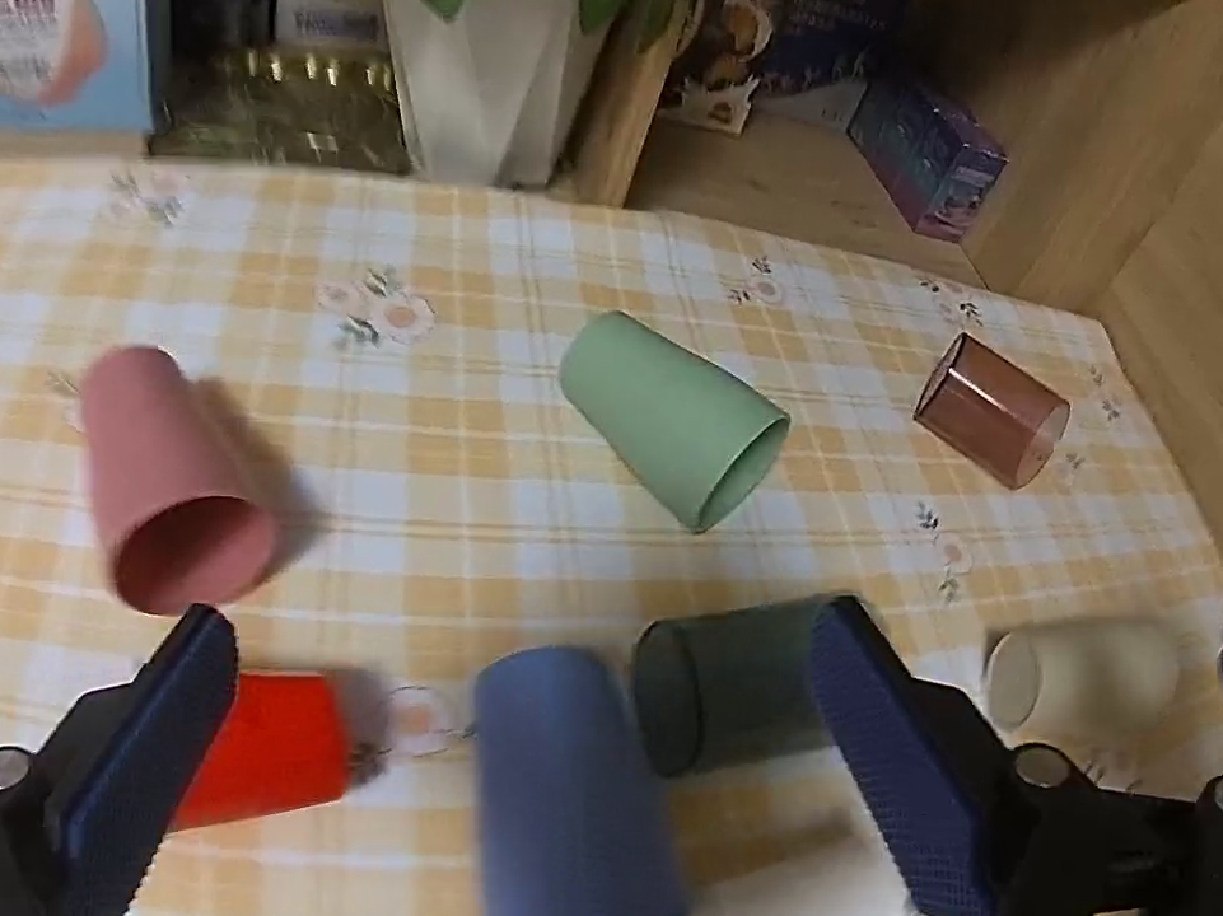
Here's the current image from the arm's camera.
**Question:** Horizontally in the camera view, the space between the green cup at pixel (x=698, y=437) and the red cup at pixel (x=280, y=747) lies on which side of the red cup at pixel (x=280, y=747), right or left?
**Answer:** Right

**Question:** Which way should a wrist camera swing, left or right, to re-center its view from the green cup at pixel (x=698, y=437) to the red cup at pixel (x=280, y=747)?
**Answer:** Left

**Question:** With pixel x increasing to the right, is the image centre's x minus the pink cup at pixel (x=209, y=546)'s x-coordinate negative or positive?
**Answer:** Positive

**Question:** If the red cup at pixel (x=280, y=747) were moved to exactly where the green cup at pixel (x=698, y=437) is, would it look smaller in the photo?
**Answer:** Yes

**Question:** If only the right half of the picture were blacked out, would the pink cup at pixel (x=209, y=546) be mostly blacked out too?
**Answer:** No

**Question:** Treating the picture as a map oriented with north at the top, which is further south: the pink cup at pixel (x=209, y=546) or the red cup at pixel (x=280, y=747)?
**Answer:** The red cup

